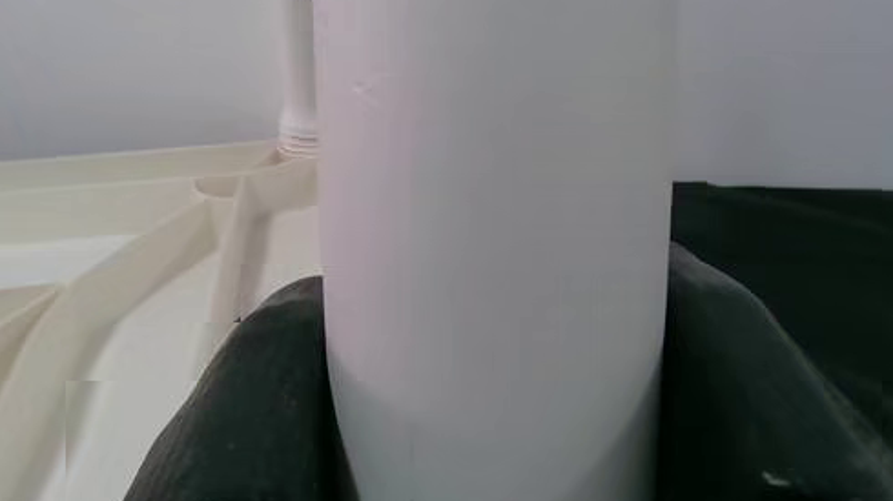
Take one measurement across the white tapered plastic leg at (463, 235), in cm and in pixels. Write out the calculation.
Real span ~ 3.2 cm
Endpoints: (321, 235), (667, 235)
Apparent span = 667 - 321 = 346 px
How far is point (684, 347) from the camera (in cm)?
6.6
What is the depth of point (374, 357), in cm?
6.5
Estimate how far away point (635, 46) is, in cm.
6.1
